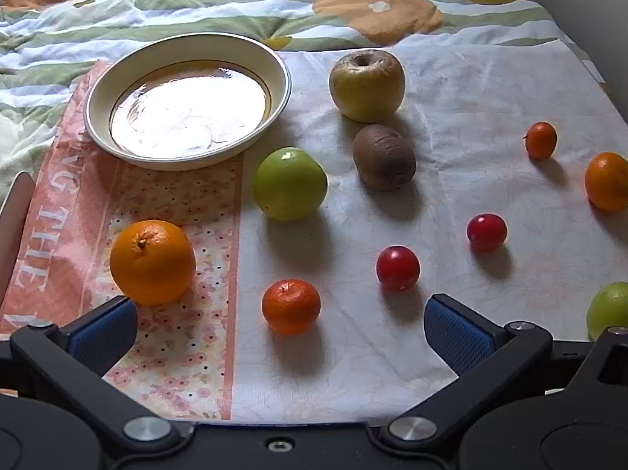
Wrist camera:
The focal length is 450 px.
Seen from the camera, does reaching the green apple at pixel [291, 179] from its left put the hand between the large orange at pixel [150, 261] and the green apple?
yes

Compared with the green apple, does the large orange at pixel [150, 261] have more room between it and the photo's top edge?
yes

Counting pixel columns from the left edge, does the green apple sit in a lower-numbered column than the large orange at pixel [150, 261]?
no

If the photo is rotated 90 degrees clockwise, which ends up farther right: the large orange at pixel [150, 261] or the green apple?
the green apple

